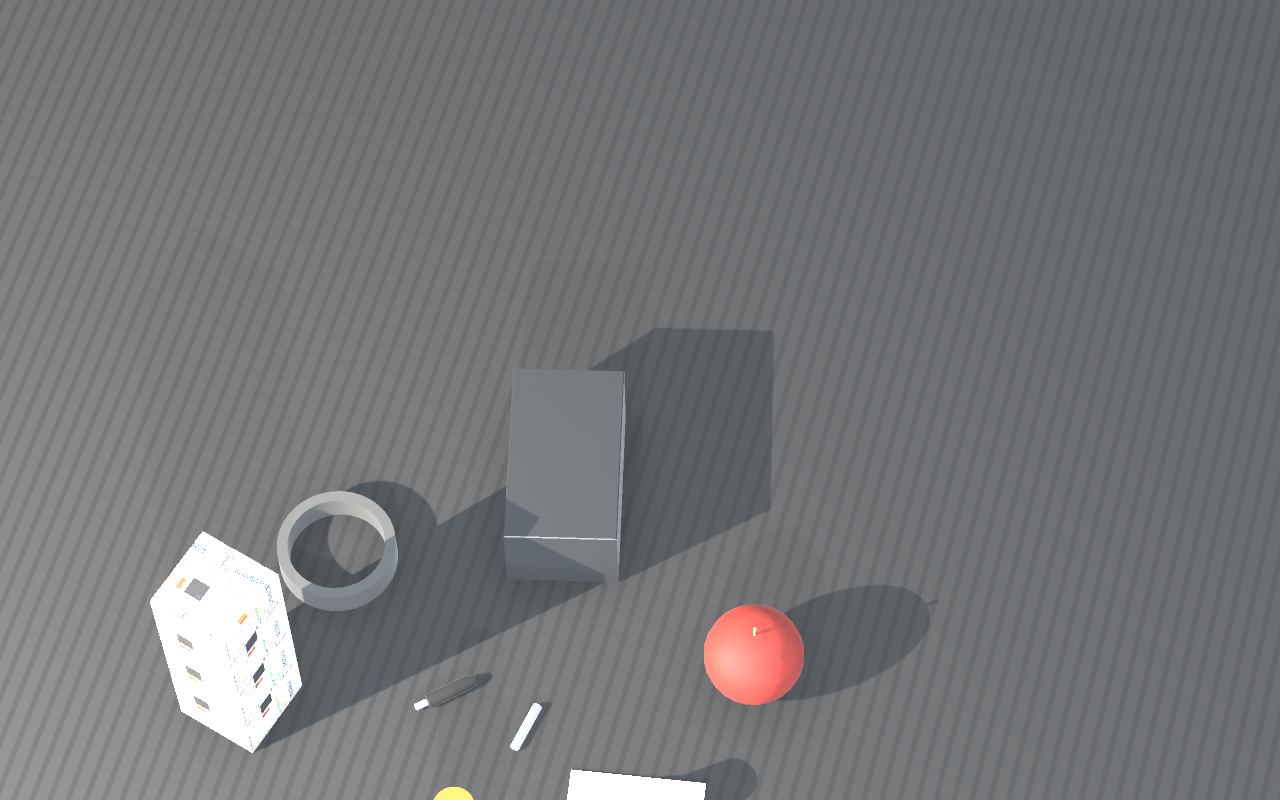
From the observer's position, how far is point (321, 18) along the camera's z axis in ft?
10.454

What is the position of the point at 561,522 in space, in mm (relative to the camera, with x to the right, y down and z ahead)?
(-60, 93, 2868)

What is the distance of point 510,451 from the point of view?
289.9cm

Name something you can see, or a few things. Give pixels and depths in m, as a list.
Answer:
- box (565, 475): 2.888 m

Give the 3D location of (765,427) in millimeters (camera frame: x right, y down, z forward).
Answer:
(100, 22, 2991)

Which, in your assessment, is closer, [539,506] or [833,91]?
[539,506]

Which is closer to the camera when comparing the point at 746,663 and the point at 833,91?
the point at 746,663

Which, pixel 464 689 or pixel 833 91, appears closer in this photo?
pixel 464 689

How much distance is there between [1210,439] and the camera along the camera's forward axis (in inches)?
117.37

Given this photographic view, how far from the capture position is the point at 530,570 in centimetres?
291.2

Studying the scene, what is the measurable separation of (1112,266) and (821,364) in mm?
255

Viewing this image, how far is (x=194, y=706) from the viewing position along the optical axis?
2.848 meters

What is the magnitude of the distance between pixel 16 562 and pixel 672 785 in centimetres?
54.7

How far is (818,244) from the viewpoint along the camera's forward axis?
3.073 meters

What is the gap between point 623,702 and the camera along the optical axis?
287.6 centimetres

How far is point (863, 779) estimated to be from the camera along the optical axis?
2843mm

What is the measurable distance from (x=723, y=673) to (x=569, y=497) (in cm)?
18.2

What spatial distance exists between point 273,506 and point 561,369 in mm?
253
